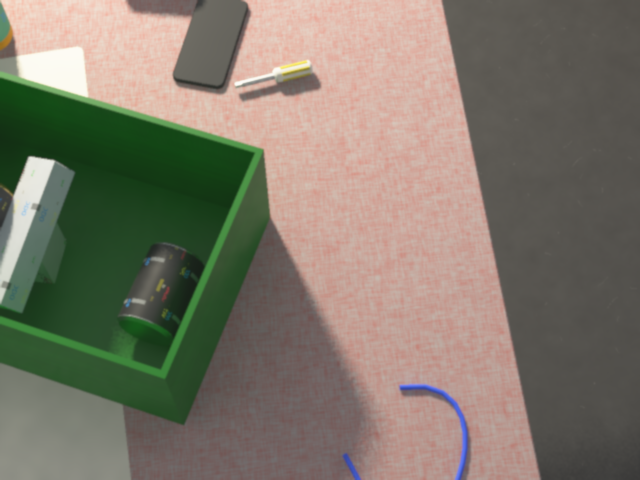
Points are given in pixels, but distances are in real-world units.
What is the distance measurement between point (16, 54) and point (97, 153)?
246mm

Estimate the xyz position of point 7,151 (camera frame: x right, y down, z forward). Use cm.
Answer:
(-42.6, -12.1, 143.4)

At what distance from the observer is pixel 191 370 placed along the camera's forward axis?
1.216 metres

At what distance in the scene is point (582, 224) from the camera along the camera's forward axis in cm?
239.3

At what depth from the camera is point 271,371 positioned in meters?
1.294

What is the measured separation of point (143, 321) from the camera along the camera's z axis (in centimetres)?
124.3

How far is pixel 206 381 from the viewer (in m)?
1.289

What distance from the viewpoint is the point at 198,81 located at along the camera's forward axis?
58.20 inches

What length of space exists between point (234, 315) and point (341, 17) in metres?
0.490

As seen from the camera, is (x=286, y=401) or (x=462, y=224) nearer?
(x=286, y=401)

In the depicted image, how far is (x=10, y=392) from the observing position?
50.52 inches

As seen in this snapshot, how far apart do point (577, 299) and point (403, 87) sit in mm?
1003

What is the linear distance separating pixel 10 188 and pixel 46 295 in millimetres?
170

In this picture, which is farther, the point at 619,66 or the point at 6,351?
the point at 619,66

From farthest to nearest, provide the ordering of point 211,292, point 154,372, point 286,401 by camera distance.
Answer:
point 286,401 > point 211,292 > point 154,372

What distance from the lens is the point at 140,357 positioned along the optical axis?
130.0 centimetres

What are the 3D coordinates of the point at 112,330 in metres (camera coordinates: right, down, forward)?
(-0.259, 0.113, 1.316)
